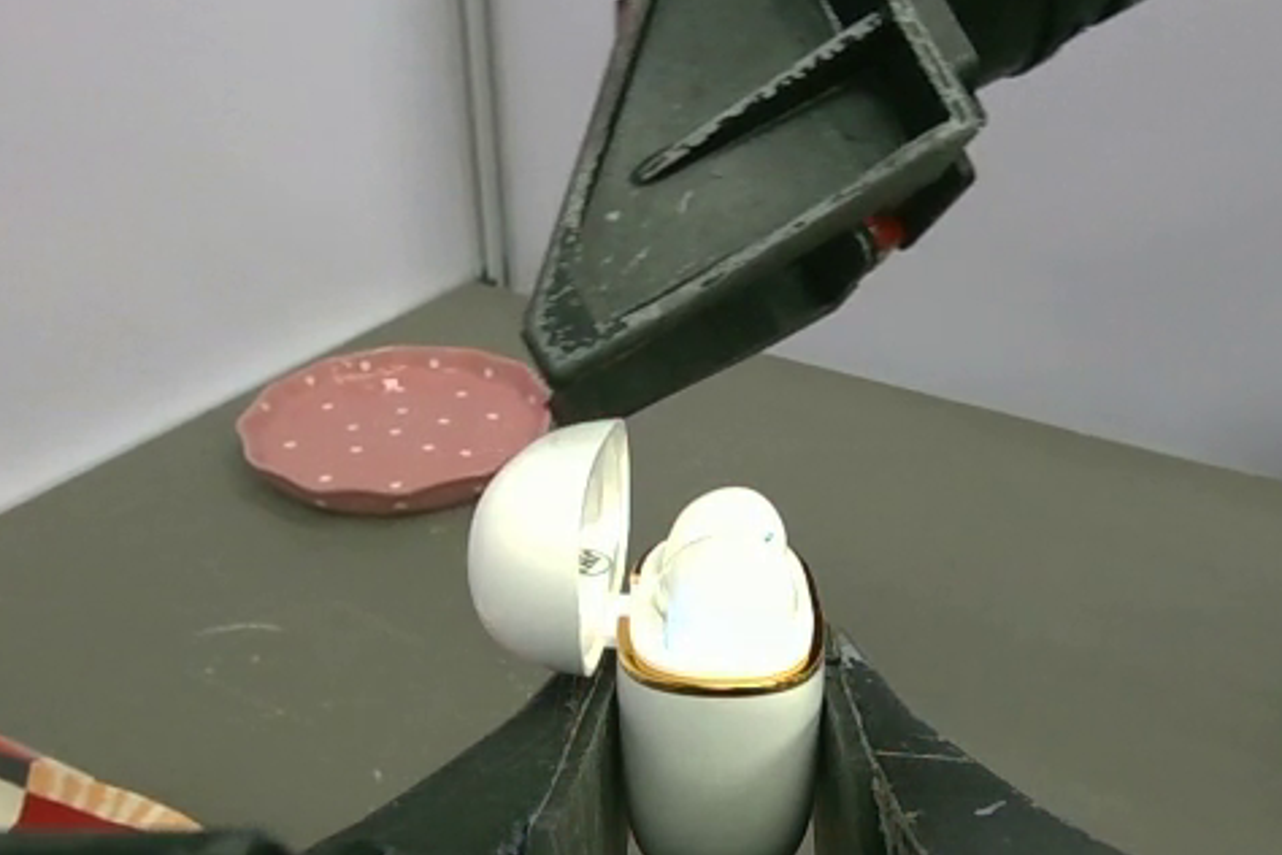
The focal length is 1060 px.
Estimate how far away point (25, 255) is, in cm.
61.3
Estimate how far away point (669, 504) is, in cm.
64.0
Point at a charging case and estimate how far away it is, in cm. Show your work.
Location: (720, 750)
Edges: (536, 441), (805, 824)
Apparent size = √((805 − 536)² + (824 − 441)²) = 468 px
Physical size ≈ 5.1 cm
Distance from the camera = focal length × physical size ÷ apparent size = 1060 × 5.1 ÷ 468 = 11.6 cm
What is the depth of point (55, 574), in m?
0.561
